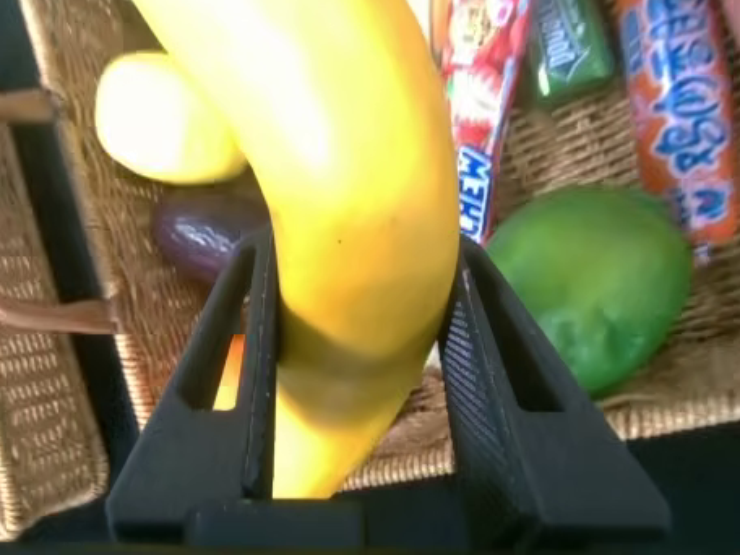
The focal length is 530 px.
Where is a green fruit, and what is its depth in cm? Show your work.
Location: (589, 253)
Edges: (550, 194), (658, 346)
Apparent size = sqrt((658 - 550)^2 + (346 - 194)^2) = 186 px
Physical size ≈ 5.8 cm
Distance = focal length * physical size / apparent size = 530 * 5.8 / 186 = 16.5 cm
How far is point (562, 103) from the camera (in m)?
0.210
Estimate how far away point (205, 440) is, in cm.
7.5
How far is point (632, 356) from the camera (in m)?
0.162
